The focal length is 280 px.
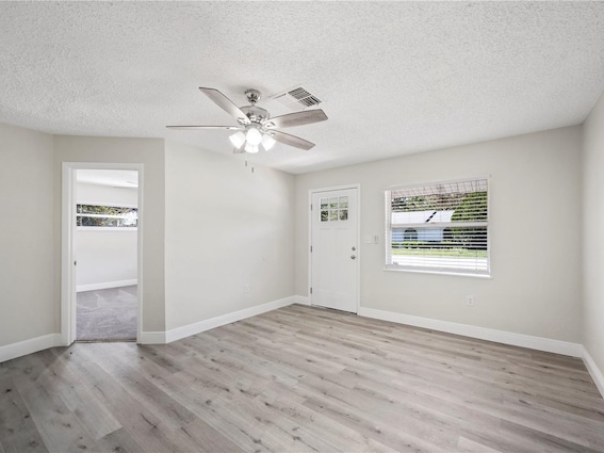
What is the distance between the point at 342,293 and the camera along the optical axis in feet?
15.6

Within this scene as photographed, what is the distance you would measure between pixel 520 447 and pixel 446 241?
2.45 metres

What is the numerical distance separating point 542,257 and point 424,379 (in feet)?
6.53

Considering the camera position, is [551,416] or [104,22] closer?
[104,22]

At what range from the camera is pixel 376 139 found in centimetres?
341

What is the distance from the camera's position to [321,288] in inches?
199

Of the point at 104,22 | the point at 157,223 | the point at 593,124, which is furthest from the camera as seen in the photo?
the point at 157,223

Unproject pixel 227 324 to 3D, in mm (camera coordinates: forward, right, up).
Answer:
(4104, -1072, -1419)

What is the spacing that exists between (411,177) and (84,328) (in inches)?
199

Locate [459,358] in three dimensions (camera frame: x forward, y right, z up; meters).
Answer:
(2.92, 1.66, -1.39)

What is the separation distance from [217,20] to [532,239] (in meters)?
3.71

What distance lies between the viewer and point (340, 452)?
5.55ft

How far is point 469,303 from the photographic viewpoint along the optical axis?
11.6 feet

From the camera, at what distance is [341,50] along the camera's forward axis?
5.81ft

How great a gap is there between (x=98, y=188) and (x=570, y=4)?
8.24m

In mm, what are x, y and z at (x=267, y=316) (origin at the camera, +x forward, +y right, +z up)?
(4531, -539, -1436)

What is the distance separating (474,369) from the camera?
2.68 meters

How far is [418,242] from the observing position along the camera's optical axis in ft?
13.2

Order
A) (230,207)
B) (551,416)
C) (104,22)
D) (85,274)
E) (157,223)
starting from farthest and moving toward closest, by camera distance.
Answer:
(85,274) → (230,207) → (157,223) → (551,416) → (104,22)

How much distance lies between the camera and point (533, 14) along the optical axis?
4.78ft

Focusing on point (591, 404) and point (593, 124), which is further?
point (593, 124)

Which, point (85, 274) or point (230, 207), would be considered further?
point (85, 274)

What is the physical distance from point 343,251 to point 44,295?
397 cm
